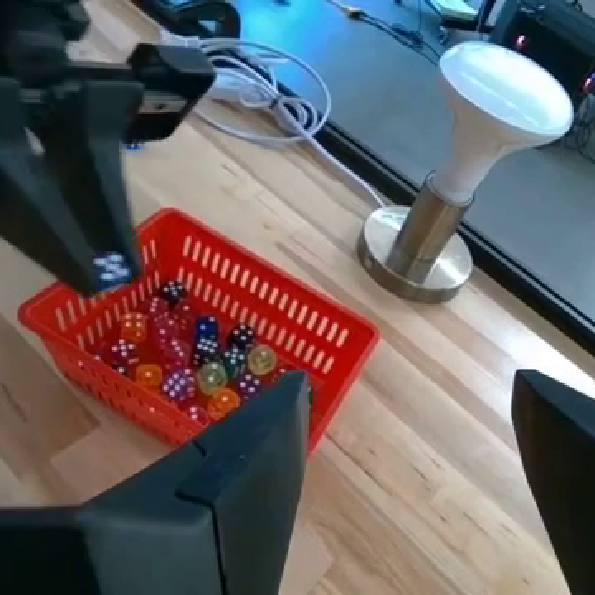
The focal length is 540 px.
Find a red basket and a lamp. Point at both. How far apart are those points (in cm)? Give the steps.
Red basket: at (321, 337), depth ≈ 32.9 cm
Lamp: at (509, 101), depth ≈ 33.4 cm
Difference in the image plane ≈ 18.9 cm
Depth difference = 33.4 − 32.9 = 0.5 cm
Distance = √(difference in the image plane² + depth difference²) = √(18.9² + 0.5²) = 18.9 cm
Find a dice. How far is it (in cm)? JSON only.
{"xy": [171, 291], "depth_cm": 33.5}
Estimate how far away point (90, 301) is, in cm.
28.6
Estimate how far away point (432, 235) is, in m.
0.420
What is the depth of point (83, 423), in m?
0.280
